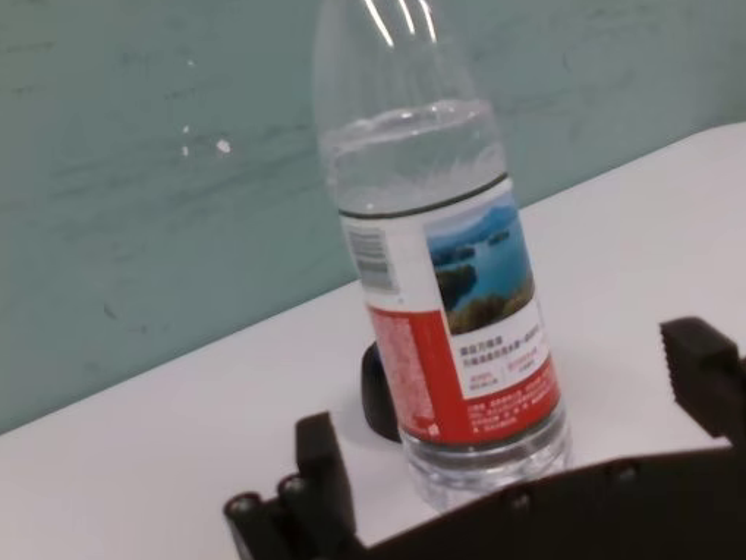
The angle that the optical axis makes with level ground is 19°.
